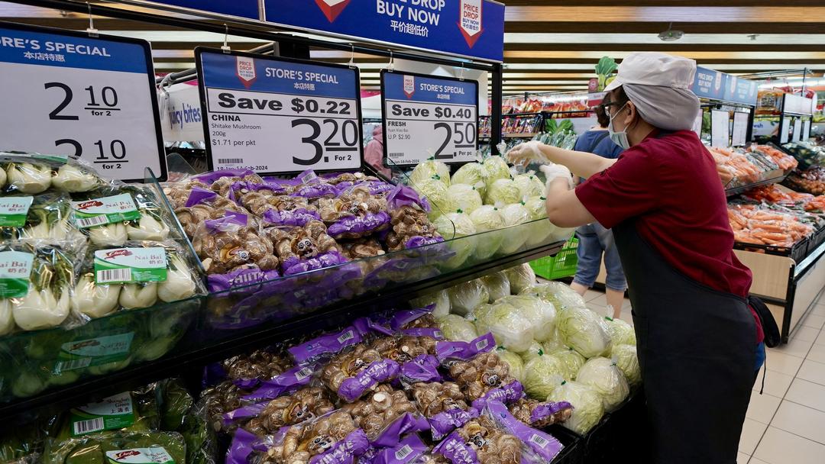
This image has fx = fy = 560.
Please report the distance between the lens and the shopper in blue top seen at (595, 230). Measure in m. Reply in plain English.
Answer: 3.6 meters from the camera.
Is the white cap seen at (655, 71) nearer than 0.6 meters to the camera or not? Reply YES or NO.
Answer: NO
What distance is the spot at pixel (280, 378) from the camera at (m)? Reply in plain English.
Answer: Roughly 1.4 meters.
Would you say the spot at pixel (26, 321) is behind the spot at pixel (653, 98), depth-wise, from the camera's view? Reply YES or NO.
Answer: NO
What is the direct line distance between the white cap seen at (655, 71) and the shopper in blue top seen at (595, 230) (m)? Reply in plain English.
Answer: Looks like 2.2 meters.
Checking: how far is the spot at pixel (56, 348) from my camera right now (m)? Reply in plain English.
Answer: Its depth is about 1.0 meters.
